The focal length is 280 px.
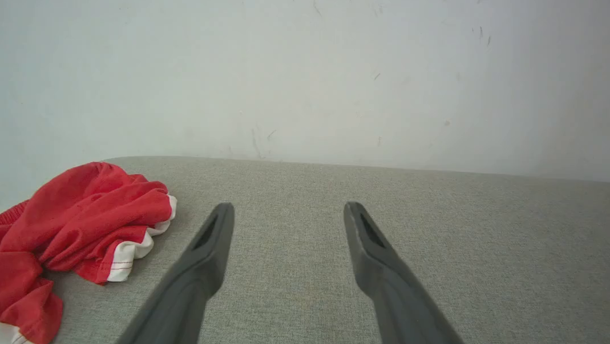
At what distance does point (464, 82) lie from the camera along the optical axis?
53.1 cm

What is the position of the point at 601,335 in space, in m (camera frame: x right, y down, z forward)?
(0.248, 0.136, 0.212)

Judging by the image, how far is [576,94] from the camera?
52.5 centimetres

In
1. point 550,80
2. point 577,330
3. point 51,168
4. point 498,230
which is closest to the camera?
point 577,330

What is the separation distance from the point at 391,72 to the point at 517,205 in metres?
0.305

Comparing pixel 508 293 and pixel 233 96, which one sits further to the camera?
pixel 233 96

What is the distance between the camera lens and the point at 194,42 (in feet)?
1.723

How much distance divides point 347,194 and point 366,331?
0.634ft

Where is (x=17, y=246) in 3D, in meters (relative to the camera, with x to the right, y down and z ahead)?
(-0.250, 0.064, 0.224)

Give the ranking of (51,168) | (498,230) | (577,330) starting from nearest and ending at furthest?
(577,330) → (498,230) → (51,168)

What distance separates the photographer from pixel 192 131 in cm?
62.1

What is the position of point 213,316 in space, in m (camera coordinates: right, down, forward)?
(-0.076, 0.119, 0.221)

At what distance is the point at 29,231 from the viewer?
0.761 feet

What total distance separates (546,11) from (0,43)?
1.028 meters

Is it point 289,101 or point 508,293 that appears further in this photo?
point 289,101

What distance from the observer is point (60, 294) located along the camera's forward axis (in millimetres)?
236

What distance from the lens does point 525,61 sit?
1.655ft

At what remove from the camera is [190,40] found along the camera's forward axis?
0.523 meters

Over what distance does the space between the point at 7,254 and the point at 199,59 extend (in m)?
0.433

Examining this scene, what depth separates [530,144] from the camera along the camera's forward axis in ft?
1.910

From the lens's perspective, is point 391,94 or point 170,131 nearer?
point 391,94

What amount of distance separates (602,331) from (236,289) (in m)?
0.317

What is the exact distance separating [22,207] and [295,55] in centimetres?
45.2
